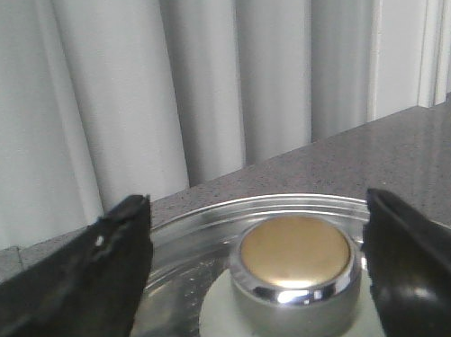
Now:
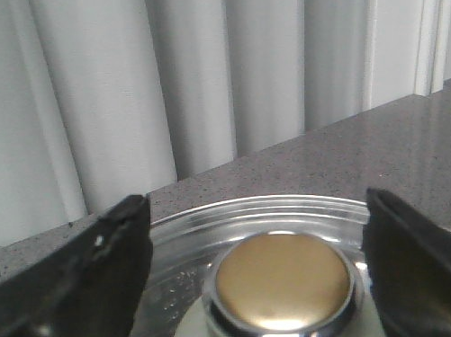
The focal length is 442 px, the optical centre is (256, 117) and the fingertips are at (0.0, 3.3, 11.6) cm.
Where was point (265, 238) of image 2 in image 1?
[280, 219]
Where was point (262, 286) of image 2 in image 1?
[279, 254]
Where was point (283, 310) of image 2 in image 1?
[295, 273]
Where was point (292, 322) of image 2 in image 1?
[303, 281]
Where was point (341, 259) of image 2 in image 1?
[344, 236]
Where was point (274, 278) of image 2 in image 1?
[288, 248]
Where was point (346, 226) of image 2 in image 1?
[350, 222]
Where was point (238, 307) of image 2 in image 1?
[259, 272]
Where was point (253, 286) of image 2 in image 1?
[271, 254]
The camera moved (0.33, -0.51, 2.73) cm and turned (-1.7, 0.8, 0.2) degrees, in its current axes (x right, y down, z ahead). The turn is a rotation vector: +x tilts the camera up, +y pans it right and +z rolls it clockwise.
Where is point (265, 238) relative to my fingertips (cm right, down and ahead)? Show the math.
In image 1: (280, 219)
Lens distortion: small
With the camera's turn undone = (280, 219) rotated by (1.7, -0.8, -0.2) degrees = (274, 205)
Parallax in y = 205 - 238 = -33 px
Pixels from centre = 205 - 117 = 88 px
Depth = (focal length * move down - pixels from centre * move ahead) / parallax = (442 * (-0.51) - 88 * 2.73) / (-33) = (-225.42 - 240.24) / (-33) = -465.66 / (-33) = 14.1 cm
Right of the camera = (x - centre x) * depth / focal length = (265 - 256) * 14.1 / 442 = 0.3 cm
Down from the camera = (y - centre y) * depth / focal length = (238 - 117) * 14.1 / 442 = 3.9 cm
Offset = (right, down, depth) - fingertips = (0.3, 3.9, 14.1) - (0.0, 3.3, 11.6) = (0.3, 0.6, 2.5) cm
Between the fingers? no
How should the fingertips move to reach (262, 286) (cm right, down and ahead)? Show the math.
In image 1: (279, 254)
Lens distortion: small
With the camera's turn undone = (279, 254) rotated by (1.7, -0.8, -0.2) degrees = (273, 240)
Parallax in y = 240 - 286 = -46 px
Pixels from centre = 240 - 117 = 123 px
Depth = (focal length * move down - pixels from centre * move ahead) / parallax = (442 * (-0.51) - 123 * 2.73) / (-46) = (-225.42 - 335.79) / (-46) = -561.21 / (-46) = 12.2 cm
Right of the camera = (x - centre x) * depth / focal length = (262 - 256) * 12.2 / 442 = 0.2 cm
Down from the camera = (y - centre y) * depth / focal length = (286 - 117) * 12.2 / 442 = 4.7 cm
Offset = (right, down, depth) - fingertips = (0.2, 4.7, 12.2) - (0.0, 3.3, 11.6) = (0.2, 1.4, 0.6) cm
Between the fingers? maybe
